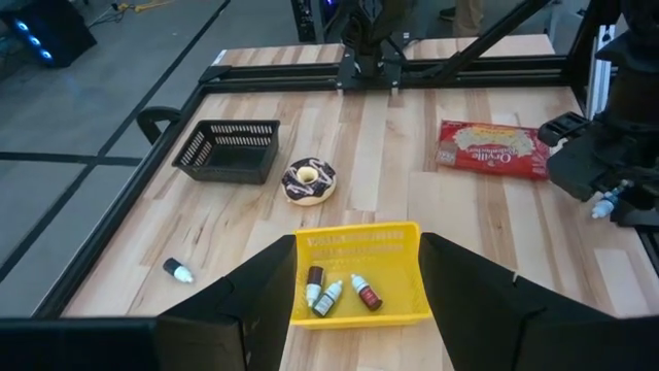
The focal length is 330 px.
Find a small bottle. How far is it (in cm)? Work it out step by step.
Location: (369, 297)
Edges: (351, 275), (378, 308)
Apparent span = √((378 − 351)² + (308 − 275)²) = 43 px
True span ≈ 5.0 cm
Depth = focal length × true span ÷ apparent span = 330 × 5.0 ÷ 43 = 38.4 cm
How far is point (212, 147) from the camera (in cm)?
61.3
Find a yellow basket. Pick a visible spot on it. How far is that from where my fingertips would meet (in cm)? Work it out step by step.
Where the fingertips would meet: at (362, 247), depth ≈ 11.0 cm
Yellow basket: at (369, 250), depth ≈ 43.1 cm
Forward = object depth − fingertip depth = 43.1 − 11.0 = 32.1 cm
Right of the fingertips ≈ 3.8 cm
Down from the fingertips ≈ 6.1 cm
Distance = √(forward² + right² + down²) = √(32.1² + 3.8² + 6.1²) = 32.9 cm
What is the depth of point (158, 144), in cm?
63.6
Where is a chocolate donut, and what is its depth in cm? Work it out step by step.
Location: (310, 175)
Edges: (281, 181), (335, 181)
Apparent span = 335 − 281 = 54 px
True span ≈ 8.1 cm
Depth = focal length × true span ÷ apparent span = 330 × 8.1 ÷ 54 = 49.5 cm
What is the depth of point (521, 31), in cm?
216.7
